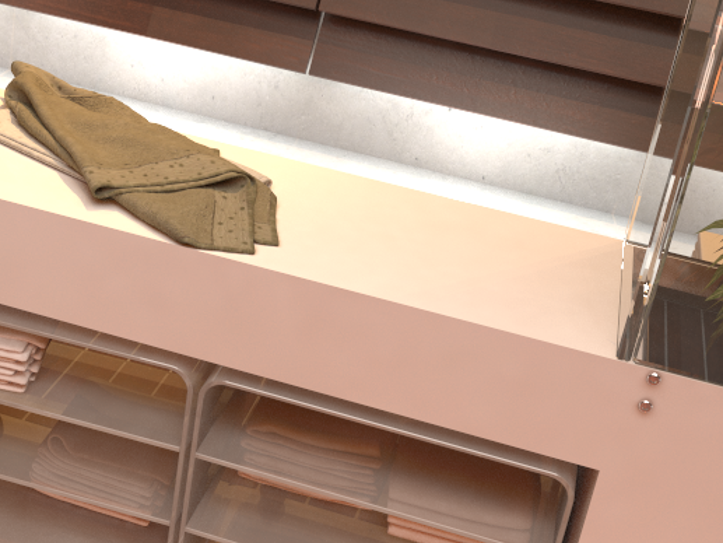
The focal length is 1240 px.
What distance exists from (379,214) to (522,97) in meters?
1.79

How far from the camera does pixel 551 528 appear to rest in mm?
1641

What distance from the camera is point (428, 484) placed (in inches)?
66.0

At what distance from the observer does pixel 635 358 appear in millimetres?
1446

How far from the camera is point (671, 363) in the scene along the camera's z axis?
144 cm

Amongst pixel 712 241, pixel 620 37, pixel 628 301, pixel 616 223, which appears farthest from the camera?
pixel 616 223

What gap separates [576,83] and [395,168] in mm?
601

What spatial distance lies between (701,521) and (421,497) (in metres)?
0.35

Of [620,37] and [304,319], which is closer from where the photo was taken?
[304,319]

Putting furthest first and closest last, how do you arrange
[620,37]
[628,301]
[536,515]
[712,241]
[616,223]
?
[616,223], [620,37], [536,515], [628,301], [712,241]

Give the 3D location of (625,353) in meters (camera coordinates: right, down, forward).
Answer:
(0.30, 0.09, 1.44)

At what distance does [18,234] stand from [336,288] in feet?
1.37

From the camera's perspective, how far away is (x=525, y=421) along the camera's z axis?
1.51 m

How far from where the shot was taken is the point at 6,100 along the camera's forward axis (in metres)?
1.78

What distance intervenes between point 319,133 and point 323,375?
88.4 inches

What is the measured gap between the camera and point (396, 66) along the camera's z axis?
135 inches

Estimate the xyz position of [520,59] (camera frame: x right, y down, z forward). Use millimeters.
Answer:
(439, -584, 3404)

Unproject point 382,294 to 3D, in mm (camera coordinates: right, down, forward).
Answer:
(25, 27, 1498)

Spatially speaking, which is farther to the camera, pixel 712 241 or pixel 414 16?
pixel 414 16

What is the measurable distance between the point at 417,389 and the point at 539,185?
86.6 inches

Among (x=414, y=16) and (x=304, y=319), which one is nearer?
(x=304, y=319)

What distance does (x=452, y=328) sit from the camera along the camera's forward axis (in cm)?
148

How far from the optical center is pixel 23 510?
1850mm
